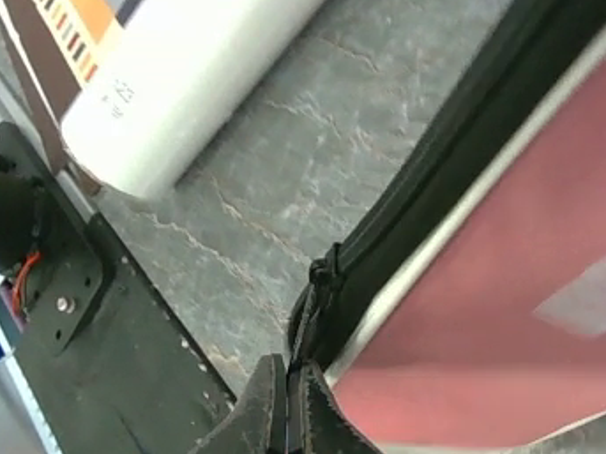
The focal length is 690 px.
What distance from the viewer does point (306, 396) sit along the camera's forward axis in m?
0.116

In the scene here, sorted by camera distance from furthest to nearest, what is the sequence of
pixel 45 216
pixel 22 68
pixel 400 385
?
pixel 22 68 → pixel 45 216 → pixel 400 385

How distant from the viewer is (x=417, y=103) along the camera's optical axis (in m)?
0.292

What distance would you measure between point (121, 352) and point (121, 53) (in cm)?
16.1

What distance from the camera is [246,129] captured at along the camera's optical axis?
14.04 inches

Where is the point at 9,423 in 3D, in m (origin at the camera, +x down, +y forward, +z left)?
(0.129, 0.444, 0.194)

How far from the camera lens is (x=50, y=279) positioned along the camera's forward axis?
43.0 centimetres

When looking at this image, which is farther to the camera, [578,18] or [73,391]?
[73,391]

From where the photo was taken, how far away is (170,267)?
374 millimetres

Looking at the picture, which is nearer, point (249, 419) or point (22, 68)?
point (249, 419)

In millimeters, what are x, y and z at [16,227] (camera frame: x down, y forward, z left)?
(0, 432, 180)

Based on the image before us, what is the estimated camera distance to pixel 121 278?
398 millimetres

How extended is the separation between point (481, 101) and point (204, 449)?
0.064m

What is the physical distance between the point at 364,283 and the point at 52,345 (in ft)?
1.112

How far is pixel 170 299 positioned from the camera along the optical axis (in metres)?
0.368

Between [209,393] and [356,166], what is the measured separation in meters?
0.131

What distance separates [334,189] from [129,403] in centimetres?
16.7

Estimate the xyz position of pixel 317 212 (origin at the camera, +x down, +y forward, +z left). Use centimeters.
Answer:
(-0.6, 31.5, -0.6)

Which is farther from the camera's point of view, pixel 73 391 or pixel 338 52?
pixel 73 391

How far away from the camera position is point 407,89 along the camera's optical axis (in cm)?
29.7

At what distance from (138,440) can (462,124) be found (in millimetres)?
304

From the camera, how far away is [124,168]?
337mm

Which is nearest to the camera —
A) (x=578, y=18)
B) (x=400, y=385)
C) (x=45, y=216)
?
(x=578, y=18)
